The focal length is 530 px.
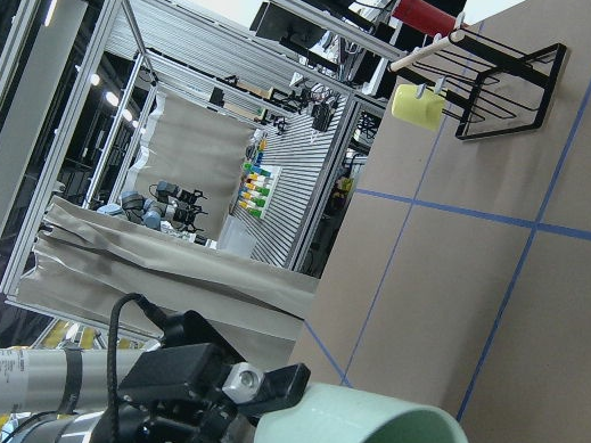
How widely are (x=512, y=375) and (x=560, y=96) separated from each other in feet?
1.31

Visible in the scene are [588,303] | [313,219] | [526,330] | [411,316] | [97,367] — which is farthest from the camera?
[313,219]

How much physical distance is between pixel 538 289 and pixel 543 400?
0.14 m

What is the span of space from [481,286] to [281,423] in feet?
1.76

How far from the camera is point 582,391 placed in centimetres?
53.9

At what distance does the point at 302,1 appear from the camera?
1.35 metres

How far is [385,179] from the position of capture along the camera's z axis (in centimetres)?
128.5

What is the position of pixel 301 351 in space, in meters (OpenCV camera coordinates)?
(0.016, 0.358, 1.444)

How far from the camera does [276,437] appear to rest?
1.004 feet

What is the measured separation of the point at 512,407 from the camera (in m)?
0.63

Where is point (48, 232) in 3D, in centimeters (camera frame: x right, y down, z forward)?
(-83.4, 3.9, 180.1)

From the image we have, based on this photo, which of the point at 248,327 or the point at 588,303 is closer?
the point at 588,303

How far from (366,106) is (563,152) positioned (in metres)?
1.40

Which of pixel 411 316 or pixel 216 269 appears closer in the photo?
pixel 411 316

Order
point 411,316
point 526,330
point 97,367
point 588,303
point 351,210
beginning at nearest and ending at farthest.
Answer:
point 588,303, point 526,330, point 97,367, point 411,316, point 351,210

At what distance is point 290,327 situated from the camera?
6.624ft

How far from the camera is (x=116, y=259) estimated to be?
1.88 m

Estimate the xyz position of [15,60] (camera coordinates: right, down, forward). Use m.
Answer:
(-0.664, -0.381, 1.269)

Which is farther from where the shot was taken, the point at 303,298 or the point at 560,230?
the point at 303,298

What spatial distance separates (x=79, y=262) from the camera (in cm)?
184.3

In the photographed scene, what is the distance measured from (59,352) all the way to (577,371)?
2.353ft

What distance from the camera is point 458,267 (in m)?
0.85

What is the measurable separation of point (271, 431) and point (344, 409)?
0.170ft
